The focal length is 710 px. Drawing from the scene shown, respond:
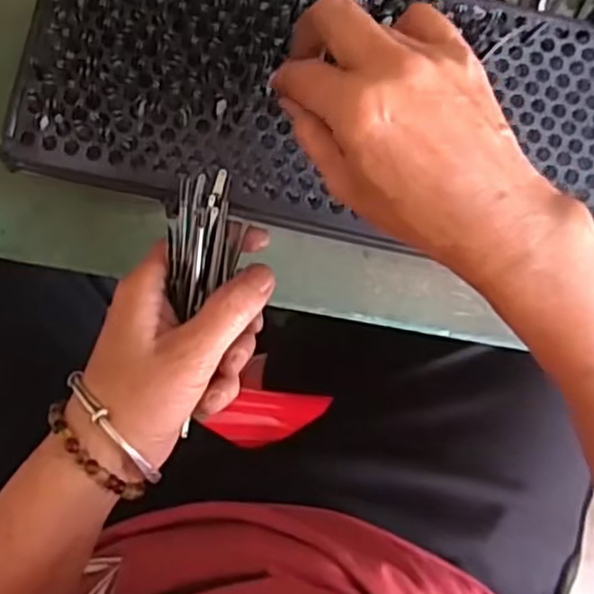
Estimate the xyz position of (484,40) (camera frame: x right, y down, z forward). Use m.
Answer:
(0.100, -0.140, 0.385)

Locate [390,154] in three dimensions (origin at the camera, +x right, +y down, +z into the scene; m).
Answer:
(0.034, -0.055, 0.271)

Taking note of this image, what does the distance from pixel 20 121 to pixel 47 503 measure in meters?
0.183

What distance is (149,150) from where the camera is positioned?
1.163 feet

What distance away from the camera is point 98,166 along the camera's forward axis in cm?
35.1

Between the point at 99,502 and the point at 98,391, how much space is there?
51 mm

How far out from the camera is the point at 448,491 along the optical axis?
512 mm

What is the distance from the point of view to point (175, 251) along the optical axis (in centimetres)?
33.7

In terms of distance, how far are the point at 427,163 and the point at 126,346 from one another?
0.499 ft

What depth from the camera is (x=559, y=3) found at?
46.0 centimetres

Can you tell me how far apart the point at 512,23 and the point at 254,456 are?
32.9 cm

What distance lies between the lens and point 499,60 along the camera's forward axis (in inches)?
15.47

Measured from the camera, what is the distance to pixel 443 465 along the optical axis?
20.59 inches

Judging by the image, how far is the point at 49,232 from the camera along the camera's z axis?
1.364ft

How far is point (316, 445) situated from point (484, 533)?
11.7 cm

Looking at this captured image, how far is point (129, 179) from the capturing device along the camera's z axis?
357 mm

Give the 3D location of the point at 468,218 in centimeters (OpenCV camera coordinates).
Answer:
(6.3, -3.2, 27.7)
